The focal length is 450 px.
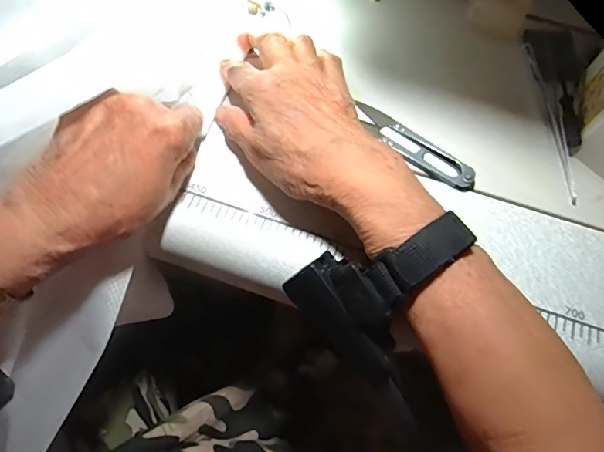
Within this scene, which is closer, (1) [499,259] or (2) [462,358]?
(2) [462,358]

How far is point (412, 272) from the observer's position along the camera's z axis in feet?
0.731

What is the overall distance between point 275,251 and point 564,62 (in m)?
0.271

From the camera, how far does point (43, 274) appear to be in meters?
0.235

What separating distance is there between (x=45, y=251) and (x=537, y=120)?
33.4 cm

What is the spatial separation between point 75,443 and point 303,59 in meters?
0.391

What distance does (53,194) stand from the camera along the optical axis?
227mm

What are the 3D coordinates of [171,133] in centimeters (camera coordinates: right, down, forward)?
(-7.0, -5.0, 24.2)

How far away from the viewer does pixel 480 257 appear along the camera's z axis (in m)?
0.238

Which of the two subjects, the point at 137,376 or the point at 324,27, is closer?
the point at 324,27

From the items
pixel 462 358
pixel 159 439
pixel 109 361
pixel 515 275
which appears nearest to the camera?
pixel 462 358

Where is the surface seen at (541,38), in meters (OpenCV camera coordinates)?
(0.189, -0.148, 0.353)

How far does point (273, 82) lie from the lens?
0.891 feet

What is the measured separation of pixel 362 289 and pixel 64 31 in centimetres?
24.2

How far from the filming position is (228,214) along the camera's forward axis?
0.962 feet

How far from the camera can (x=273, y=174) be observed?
0.876 feet

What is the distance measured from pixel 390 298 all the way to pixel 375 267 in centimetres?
1.8

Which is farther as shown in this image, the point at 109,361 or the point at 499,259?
the point at 109,361

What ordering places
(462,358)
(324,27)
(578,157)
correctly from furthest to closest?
1. (324,27)
2. (578,157)
3. (462,358)

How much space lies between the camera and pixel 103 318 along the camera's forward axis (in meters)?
0.274

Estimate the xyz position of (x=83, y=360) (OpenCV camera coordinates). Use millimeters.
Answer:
(-132, 82, 272)

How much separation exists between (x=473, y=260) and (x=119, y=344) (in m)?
0.399

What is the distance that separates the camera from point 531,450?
202 millimetres
